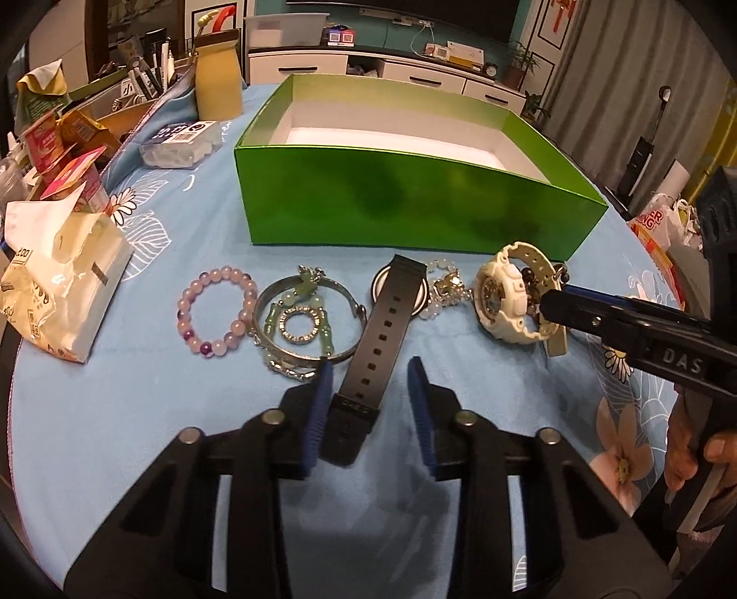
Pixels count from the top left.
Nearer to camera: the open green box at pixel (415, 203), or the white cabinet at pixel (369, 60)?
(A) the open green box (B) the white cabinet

(A) the open green box

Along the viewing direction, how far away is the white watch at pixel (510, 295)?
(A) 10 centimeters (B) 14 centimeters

(B) 14 centimeters

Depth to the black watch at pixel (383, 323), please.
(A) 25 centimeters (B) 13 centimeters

(B) 13 centimeters

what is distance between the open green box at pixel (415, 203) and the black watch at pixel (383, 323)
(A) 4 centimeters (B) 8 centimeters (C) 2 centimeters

(B) 8 centimeters

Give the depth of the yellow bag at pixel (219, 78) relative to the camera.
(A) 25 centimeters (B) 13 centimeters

(A) 25 centimeters

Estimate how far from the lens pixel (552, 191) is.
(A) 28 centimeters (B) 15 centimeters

(B) 15 centimeters

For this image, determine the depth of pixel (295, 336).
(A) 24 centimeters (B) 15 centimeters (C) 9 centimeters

(B) 15 centimeters

